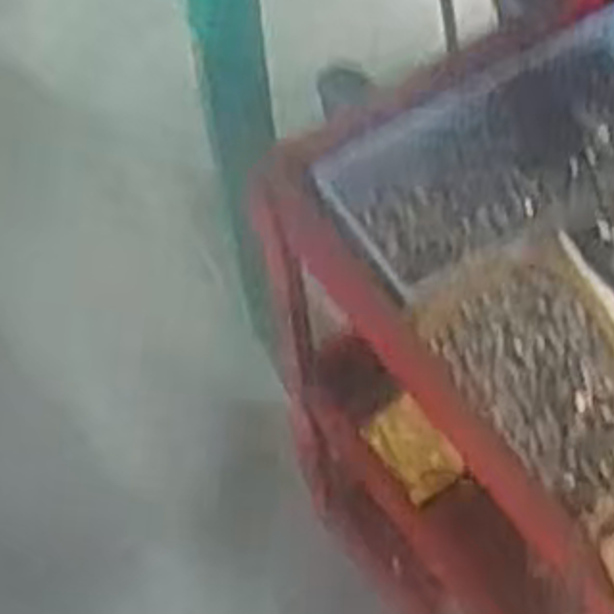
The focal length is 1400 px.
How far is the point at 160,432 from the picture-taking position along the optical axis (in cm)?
165.2

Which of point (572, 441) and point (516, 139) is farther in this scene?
point (516, 139)

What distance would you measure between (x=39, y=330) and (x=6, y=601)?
1.209 feet

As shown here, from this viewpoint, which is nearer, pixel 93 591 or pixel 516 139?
pixel 516 139

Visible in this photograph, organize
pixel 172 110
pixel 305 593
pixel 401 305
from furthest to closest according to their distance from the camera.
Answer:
pixel 172 110 → pixel 305 593 → pixel 401 305

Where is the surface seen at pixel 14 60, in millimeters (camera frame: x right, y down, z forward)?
(-395, -333, 1982)

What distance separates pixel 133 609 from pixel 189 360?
0.320 metres

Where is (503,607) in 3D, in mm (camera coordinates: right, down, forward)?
(162, 248, 1136)

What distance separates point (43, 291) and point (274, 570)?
50.5 centimetres

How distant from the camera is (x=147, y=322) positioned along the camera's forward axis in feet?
5.689

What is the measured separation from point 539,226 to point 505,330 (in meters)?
0.074

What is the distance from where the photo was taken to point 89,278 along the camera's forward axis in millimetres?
1763

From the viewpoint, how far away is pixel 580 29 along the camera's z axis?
40.08 inches

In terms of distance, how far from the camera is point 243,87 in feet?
4.095

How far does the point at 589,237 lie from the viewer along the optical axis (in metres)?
0.935

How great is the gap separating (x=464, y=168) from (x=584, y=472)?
0.788ft

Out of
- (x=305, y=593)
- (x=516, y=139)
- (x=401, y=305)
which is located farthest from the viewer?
(x=305, y=593)

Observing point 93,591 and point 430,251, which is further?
point 93,591

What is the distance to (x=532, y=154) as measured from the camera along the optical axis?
101.3 cm

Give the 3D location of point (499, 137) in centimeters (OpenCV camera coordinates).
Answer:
(13.8, -12.1, 100.4)

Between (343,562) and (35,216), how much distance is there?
68.0 centimetres

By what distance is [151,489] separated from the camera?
160.7 centimetres

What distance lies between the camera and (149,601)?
1.527 meters
